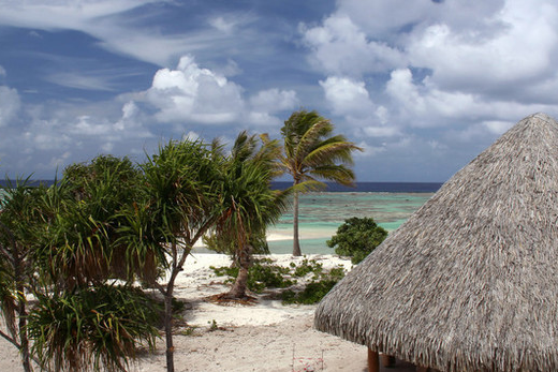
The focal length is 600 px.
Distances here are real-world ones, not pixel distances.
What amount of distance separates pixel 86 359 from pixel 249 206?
7.46ft

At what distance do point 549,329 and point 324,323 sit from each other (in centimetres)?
338

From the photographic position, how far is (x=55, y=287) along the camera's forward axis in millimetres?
6695

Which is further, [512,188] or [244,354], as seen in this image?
[244,354]

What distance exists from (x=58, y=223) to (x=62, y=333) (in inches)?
44.7

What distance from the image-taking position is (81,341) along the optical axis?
6150mm

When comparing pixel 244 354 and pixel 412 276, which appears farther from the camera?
pixel 244 354

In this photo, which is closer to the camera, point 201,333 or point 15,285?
point 15,285

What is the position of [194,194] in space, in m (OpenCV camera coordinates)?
(-0.91, 0.09, 6.54)

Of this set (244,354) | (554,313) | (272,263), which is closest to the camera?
(554,313)

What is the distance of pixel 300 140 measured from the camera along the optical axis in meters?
23.4

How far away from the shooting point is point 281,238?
43.9 m

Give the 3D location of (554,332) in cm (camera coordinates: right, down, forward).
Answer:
(348, 186, 770)

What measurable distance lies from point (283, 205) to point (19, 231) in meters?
8.69

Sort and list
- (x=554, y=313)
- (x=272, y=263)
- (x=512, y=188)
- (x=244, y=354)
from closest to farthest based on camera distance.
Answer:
(x=554, y=313), (x=512, y=188), (x=244, y=354), (x=272, y=263)

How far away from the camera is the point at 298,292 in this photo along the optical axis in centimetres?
2011

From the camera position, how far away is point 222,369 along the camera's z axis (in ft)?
41.1

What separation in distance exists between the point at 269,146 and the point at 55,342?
14.5m

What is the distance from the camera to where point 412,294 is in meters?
8.77

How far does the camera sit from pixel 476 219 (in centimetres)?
926

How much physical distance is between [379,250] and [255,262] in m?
13.4

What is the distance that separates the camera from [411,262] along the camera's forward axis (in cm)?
931

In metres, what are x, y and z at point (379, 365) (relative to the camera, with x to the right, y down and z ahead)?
(1.80, 3.21, 10.94)
